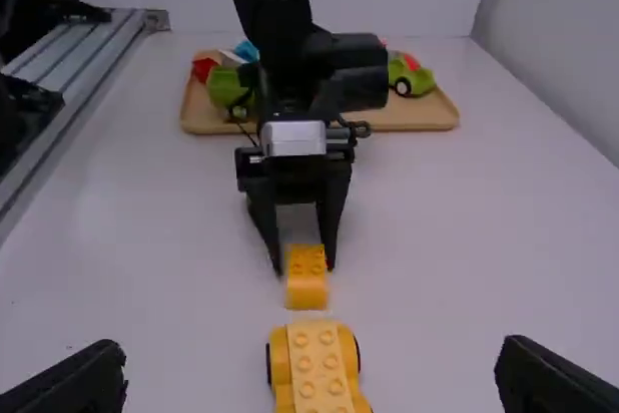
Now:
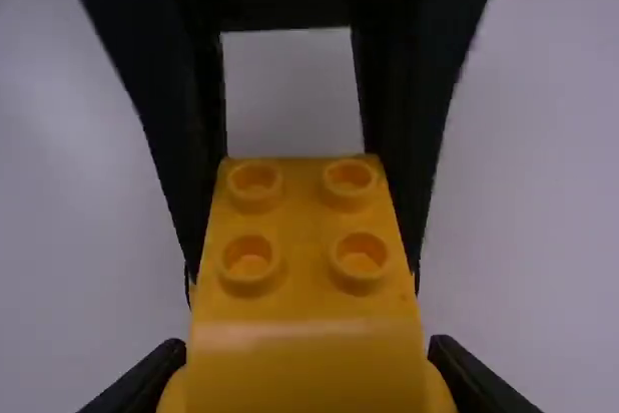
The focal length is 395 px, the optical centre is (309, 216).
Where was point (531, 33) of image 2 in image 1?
[439, 197]
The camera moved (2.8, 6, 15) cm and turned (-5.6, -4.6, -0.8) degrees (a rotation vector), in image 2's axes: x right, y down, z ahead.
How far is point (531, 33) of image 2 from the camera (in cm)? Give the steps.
Same point in image 1: (439, 197)
Lens distortion: small
Corrected for the turn = (439, 197) rotated by (5.6, 4.6, 0.8) degrees = (477, 159)
Disparity in y = 159 - 33 = 126 px
Pixels from centre = 159 - 216 = -57 px
Depth = (focal length * move down - pixels from centre * move ahead) / disparity = (395 * 6 - (-57) * 15) / 126 = (2370 - (-855)) / 126 = 3225 / 126 = 25.6 cm
